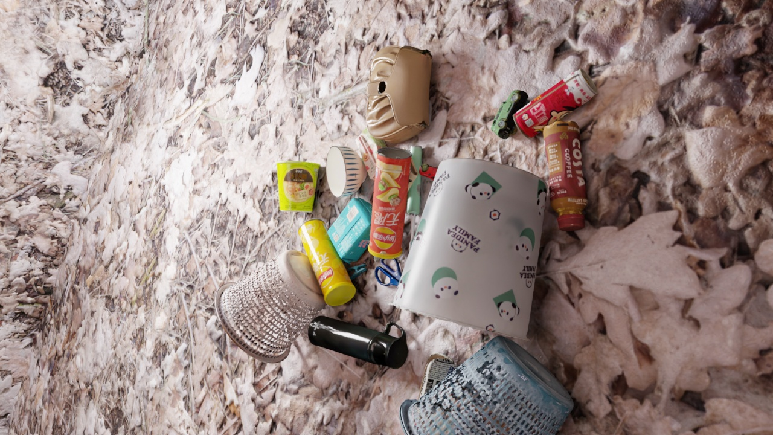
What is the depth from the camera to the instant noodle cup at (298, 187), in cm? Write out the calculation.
Opposite edges: (298, 161), (298, 211)
Physical size parallel to the image plane ≈ 12.5 cm
Apparent size = 211 − 161 = 50 px
Focal length ≈ 550 px
Distance = focal length × physical size / apparent size = 550 × 12.5 / 50 = 137.5 cm
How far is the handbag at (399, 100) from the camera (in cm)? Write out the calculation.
Opposite edges: (400, 47), (396, 144)
Physical size parallel to the image plane ≈ 20.6 cm
Apparent size = √((400 − 396)² + (144 − 47)²) = 97 px
Distance = focal length × physical size / apparent size = 550 × 20.6 / 97 = 116.8 cm
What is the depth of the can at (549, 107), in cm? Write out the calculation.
Opposite edges: (517, 127), (591, 79)
Physical size parallel to the image plane ≈ 14.9 cm
Apparent size = √((591 − 517)² + (127 − 79)²) = 88 px
Distance = focal length × physical size / apparent size = 550 × 14.9 / 88 = 93.1 cm
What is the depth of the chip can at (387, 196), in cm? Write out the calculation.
Opposite edges: (395, 148), (383, 259)
Physical size parallel to the image plane ≈ 22.3 cm
Apparent size = √((395 − 383)² + (259 − 148)²) = 112 px
Distance = focal length × physical size / apparent size = 550 × 22.3 / 112 = 109.5 cm
